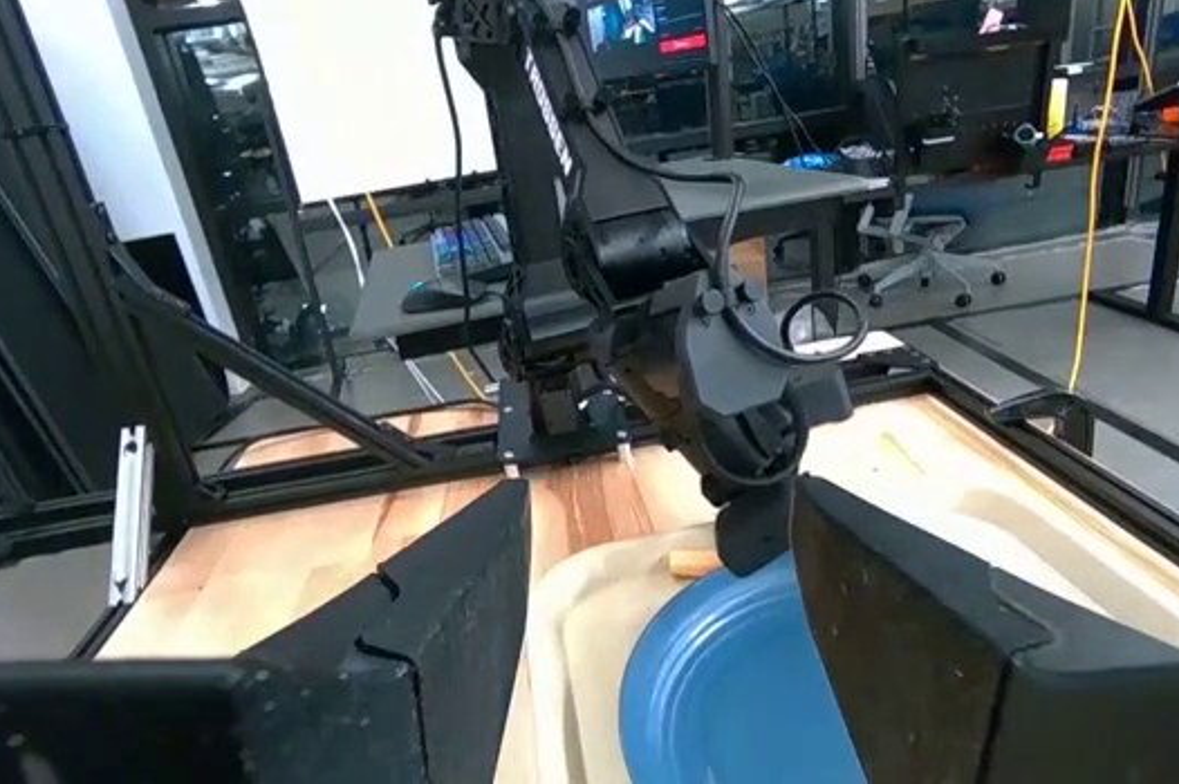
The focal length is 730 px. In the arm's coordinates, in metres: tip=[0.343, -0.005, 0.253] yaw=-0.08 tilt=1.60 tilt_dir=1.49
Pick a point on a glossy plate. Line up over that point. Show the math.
Glossy plate: pixel (729, 717)
Where the gripper would land: below the picture
Offset right in the picture: about 0.026 m
Offset up in the picture: about 0.212 m
Picture right, in the arm's axes = (cos(yaw), sin(yaw)) = (cos(-0.08), sin(-0.08)) = (0.997, -0.080)
Picture up, in the arm's axes = (-sin(yaw), cos(yaw)) = (0.080, 0.997)
Move = offset right * picture right + offset up * picture up = 0.026 * (0.997, -0.080) + 0.212 * (0.080, 0.997) = (0.043, 0.209) m
New position = tip + move = (0.343, -0.005) + (0.043, 0.209) = (0.386, 0.204) m
Distance to move = sqrt(0.043^2 + 0.209^2) = 0.213 m
Lined up before moving (within 0.02 m)? 0.213 >= 0.02, so no
